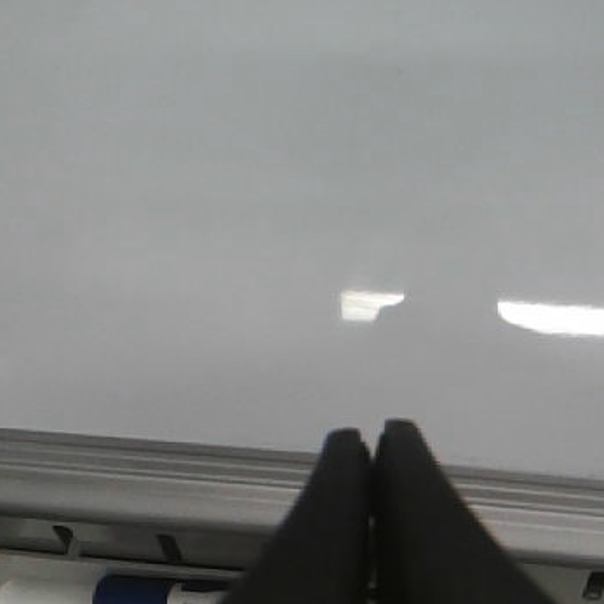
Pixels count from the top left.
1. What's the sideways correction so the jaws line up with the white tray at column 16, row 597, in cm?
14.3 cm left
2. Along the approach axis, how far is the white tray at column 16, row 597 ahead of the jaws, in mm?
179 mm
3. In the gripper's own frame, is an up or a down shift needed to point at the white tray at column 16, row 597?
down
